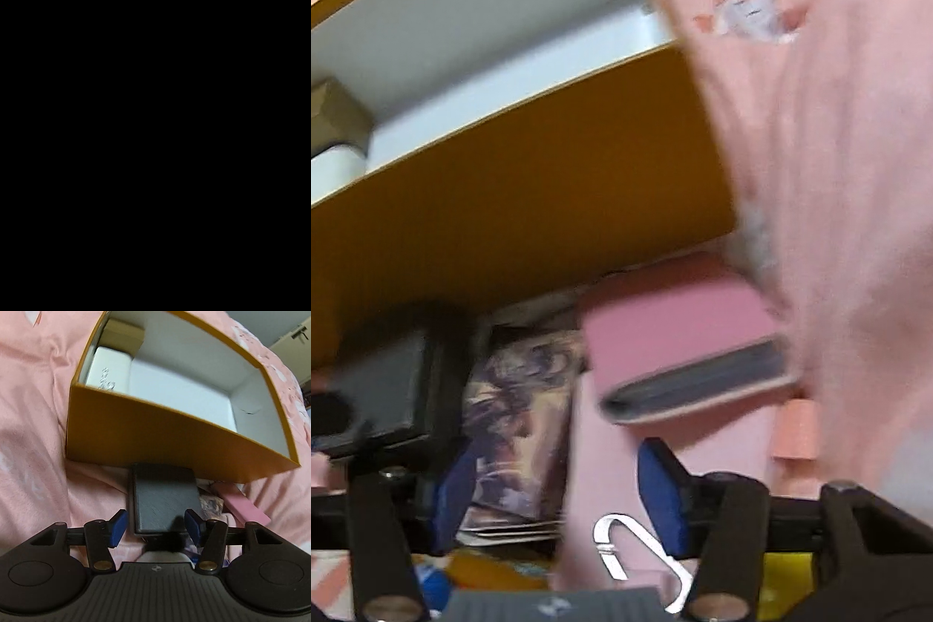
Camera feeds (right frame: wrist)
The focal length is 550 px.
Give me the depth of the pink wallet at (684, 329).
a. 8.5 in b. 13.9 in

a. 8.5 in

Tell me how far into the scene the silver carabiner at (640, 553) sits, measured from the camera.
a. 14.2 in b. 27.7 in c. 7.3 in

c. 7.3 in

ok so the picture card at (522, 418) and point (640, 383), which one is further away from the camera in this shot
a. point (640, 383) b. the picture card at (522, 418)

b. the picture card at (522, 418)

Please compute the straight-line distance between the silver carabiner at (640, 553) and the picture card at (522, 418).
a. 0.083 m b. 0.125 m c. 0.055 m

a. 0.083 m

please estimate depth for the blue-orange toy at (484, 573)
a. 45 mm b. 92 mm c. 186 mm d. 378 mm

c. 186 mm

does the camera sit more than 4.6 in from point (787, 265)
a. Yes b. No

a. Yes

